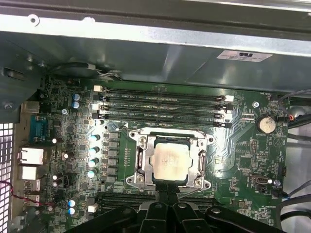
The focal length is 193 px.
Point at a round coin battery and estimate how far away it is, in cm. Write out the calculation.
Pixel: (266, 124)
Endpoints: (256, 124), (276, 124)
Size in pixels = 276 - 256 = 20 px
Actual size: about 2.4 cm
Distance = focal length * actual size / size in pixels = 193 * 2.4 / 20 = 23.2 cm
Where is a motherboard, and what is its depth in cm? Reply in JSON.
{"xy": [243, 146], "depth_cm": 23.6}
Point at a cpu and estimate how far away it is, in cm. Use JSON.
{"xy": [168, 162], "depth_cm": 22.6}
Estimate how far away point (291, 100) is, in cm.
25.1
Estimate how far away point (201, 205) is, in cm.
23.1
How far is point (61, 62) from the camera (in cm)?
17.3
